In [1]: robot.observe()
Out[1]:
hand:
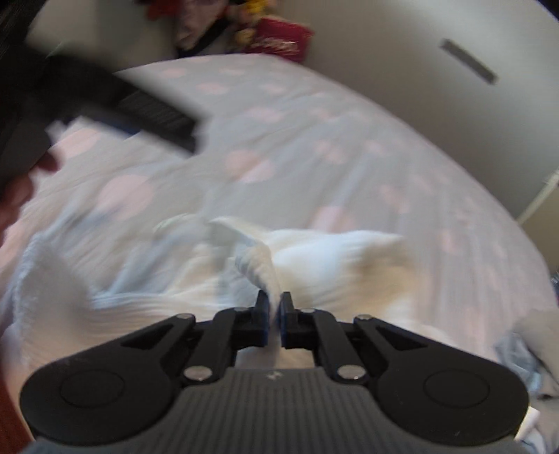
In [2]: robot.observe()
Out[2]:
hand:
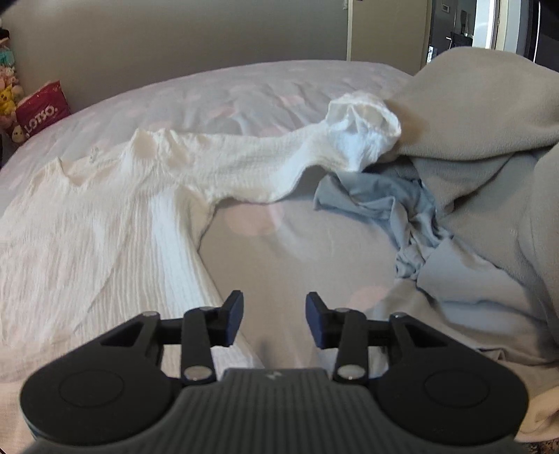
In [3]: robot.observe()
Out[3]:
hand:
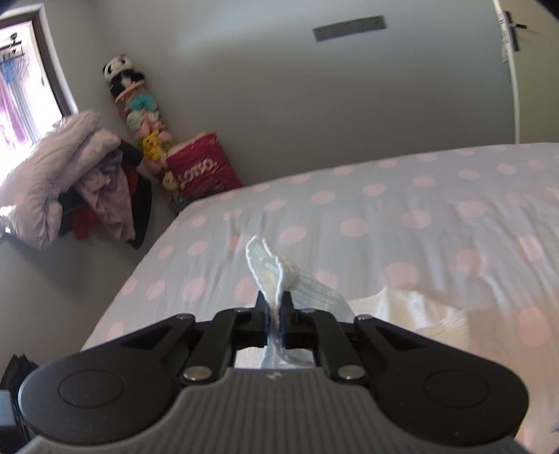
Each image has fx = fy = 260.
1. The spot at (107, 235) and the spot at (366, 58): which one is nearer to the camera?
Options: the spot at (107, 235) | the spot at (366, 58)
the spot at (366, 58)
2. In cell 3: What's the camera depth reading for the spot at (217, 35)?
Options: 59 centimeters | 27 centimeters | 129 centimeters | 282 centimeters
129 centimeters
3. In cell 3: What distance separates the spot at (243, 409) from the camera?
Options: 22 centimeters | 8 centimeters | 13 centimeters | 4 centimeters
4 centimeters
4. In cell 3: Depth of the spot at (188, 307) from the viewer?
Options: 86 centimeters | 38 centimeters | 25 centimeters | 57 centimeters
57 centimeters
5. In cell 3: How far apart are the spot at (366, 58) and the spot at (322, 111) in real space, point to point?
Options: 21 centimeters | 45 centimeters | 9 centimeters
45 centimeters
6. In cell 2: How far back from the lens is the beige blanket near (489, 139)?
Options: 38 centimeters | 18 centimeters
18 centimeters
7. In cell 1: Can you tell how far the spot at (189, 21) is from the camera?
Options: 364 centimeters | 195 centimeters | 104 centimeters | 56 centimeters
104 centimeters
